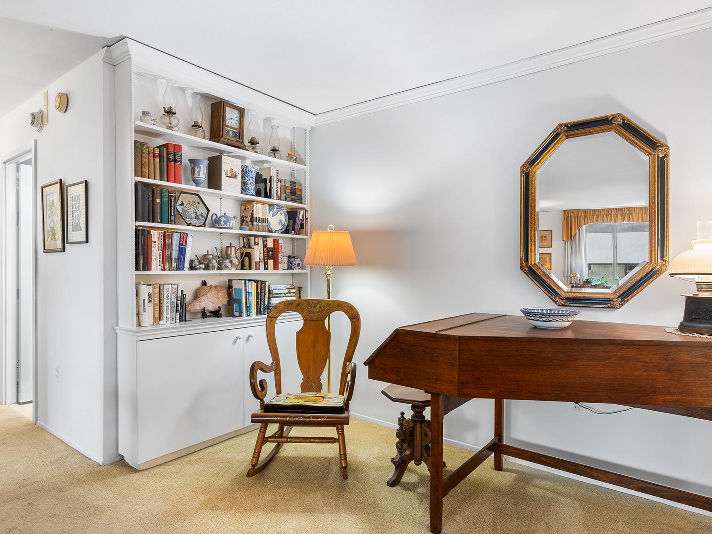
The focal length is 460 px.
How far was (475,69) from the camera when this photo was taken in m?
2.99

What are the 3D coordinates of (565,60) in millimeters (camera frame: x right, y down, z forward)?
(1221, -1198, 2712)

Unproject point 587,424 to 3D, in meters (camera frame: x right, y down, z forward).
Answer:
(1.34, 0.91, 2.62)

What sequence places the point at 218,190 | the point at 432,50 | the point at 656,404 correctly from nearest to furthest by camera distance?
the point at 656,404 < the point at 432,50 < the point at 218,190

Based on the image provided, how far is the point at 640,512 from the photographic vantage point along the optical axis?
230 cm

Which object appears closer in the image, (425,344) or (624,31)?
(425,344)

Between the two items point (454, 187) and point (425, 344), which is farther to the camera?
point (454, 187)

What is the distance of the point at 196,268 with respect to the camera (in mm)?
3161

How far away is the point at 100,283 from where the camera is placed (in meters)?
2.76

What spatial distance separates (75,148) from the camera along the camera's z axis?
2995 mm

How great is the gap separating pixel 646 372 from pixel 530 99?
1.79 metres

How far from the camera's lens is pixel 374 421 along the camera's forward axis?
3.59 metres

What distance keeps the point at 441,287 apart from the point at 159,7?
91.5 inches

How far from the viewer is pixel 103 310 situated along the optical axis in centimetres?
275

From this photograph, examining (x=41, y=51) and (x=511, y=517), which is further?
(x=41, y=51)

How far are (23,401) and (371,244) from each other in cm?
343

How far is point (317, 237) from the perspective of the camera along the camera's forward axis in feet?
11.0

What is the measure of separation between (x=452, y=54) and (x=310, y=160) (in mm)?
1623

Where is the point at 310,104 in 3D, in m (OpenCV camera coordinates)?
(-0.36, -1.30, 3.71)

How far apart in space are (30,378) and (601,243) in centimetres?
469

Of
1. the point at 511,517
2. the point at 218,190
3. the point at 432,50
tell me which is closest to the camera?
the point at 511,517

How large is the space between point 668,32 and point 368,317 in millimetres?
2516

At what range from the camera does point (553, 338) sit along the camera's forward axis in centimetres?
196
